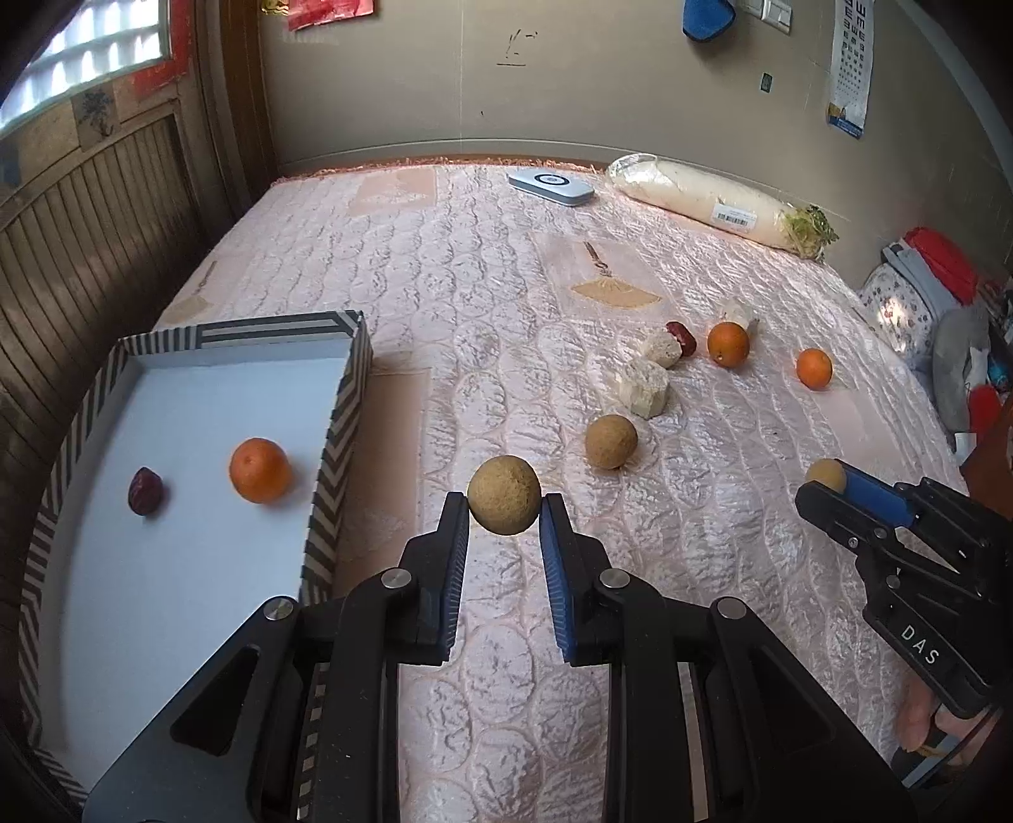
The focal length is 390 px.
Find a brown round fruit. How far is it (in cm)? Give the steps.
Position in the image: (504, 486)
Endpoints: (494, 456), (514, 534)
Size in pixels = √((514 − 494)² + (534 − 456)²) = 81 px
Actual size ≈ 2.5 cm
Distance = focal length × actual size ÷ size in pixels = 390 × 2.5 ÷ 81 = 12.0 cm
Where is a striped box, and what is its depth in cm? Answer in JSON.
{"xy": [338, 406], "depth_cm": 16.6}
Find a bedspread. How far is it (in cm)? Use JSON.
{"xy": [480, 266], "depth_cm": 29.9}
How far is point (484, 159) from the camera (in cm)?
49.2
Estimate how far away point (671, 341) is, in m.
0.238
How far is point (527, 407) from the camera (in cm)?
21.6
